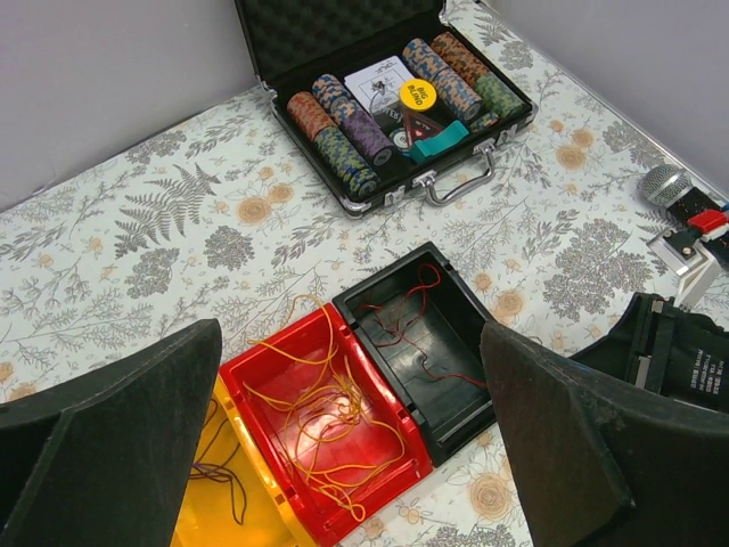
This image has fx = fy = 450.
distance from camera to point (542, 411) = 4.1 inches
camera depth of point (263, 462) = 14.5 inches
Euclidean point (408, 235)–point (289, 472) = 11.8 inches
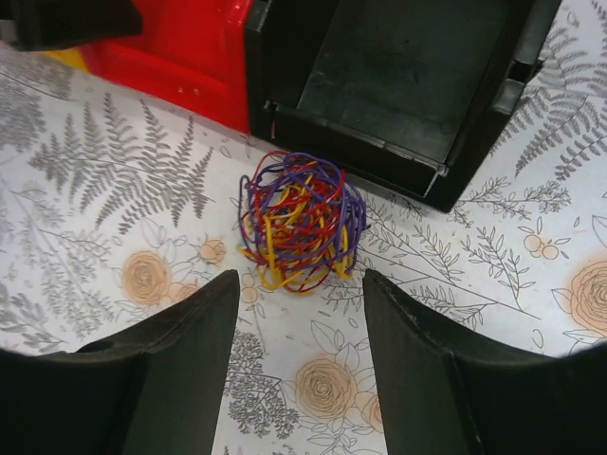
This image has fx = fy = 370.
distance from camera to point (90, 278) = 11.0 inches
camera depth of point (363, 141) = 7.3 inches
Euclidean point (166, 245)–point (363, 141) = 6.3 inches
